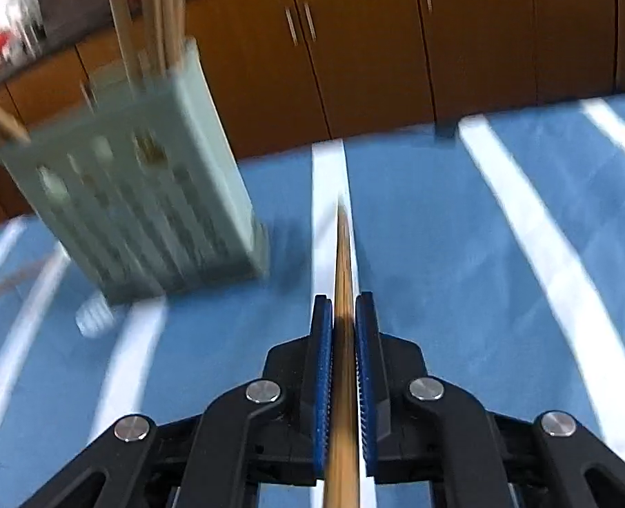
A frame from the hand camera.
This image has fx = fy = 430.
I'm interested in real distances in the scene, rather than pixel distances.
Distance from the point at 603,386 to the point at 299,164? 28.9cm
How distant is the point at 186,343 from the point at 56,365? 11.0cm
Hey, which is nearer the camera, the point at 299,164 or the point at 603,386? the point at 603,386
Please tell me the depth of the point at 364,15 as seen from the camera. 115.2cm
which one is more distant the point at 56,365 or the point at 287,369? the point at 56,365
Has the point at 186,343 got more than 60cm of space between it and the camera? no
